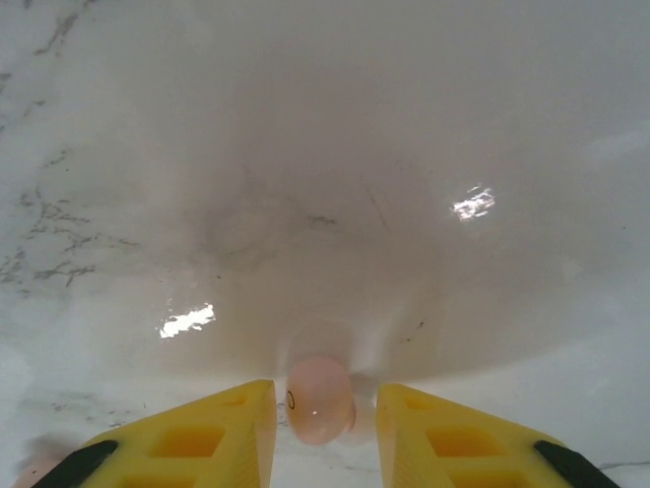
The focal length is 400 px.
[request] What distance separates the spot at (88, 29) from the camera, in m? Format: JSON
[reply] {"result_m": 0.066}
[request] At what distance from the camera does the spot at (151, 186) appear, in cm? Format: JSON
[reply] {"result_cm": 7.8}
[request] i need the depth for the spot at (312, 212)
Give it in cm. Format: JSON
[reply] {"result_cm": 8.0}
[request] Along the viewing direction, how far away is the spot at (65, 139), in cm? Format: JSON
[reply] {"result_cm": 7.4}
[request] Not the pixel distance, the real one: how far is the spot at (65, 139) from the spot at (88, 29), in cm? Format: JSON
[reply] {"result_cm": 2.0}
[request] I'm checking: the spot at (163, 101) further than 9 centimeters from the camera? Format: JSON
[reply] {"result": false}
